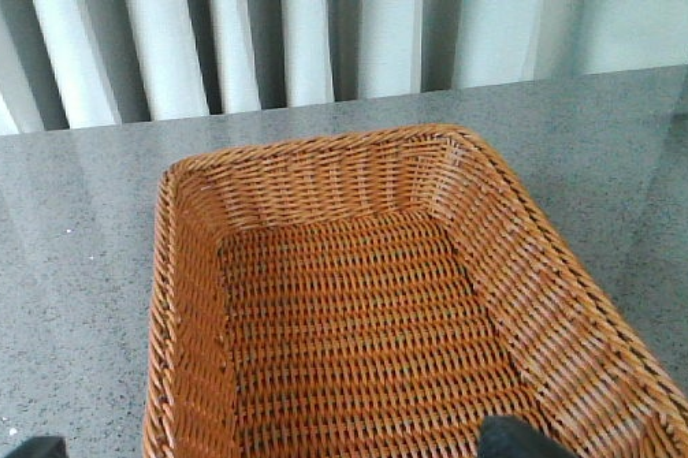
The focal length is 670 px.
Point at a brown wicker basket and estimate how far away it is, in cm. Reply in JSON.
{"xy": [368, 293], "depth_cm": 45.2}
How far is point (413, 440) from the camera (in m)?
0.358
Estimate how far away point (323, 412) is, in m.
0.377
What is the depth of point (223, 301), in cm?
45.4
